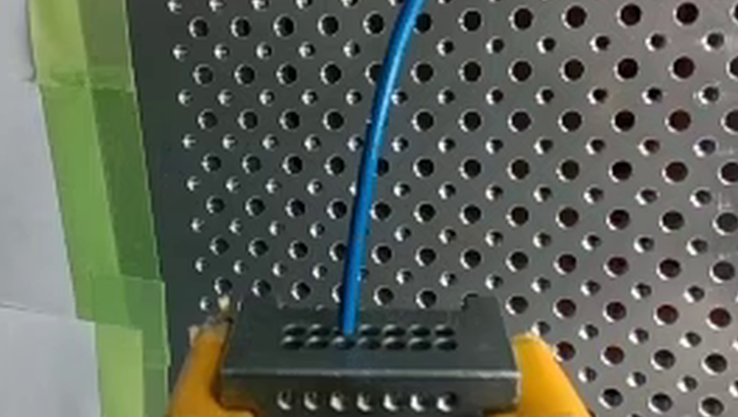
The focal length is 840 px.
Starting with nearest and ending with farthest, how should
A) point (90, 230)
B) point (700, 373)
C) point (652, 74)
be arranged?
1. point (652, 74)
2. point (700, 373)
3. point (90, 230)

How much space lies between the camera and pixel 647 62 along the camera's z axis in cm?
32.6

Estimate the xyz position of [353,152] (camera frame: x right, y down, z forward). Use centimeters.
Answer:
(-0.7, -2.4, 36.8)

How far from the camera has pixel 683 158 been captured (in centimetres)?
33.2

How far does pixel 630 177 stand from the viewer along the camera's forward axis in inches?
13.35

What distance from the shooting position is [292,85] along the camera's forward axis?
367 millimetres

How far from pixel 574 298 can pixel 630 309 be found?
2.3 centimetres

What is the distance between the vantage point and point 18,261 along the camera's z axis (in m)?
0.43

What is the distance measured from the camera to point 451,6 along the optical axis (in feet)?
1.12

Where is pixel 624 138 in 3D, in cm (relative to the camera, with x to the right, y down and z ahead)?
(10.1, -2.8, 33.6)

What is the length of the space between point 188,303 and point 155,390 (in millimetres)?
55

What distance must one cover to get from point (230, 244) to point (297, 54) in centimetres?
9.6

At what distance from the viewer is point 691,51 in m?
0.32

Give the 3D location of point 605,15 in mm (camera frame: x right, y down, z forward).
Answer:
(90, -74, 326)

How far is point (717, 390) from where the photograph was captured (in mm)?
352

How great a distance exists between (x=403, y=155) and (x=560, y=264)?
0.267 ft

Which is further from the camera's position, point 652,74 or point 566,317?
point 566,317

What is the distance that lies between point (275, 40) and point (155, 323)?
15.6 cm

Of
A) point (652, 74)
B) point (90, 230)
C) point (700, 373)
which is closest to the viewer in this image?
point (652, 74)

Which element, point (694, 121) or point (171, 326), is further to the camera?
point (171, 326)

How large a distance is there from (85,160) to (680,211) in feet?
0.89

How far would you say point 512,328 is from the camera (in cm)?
37.1

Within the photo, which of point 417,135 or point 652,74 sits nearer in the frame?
point 652,74
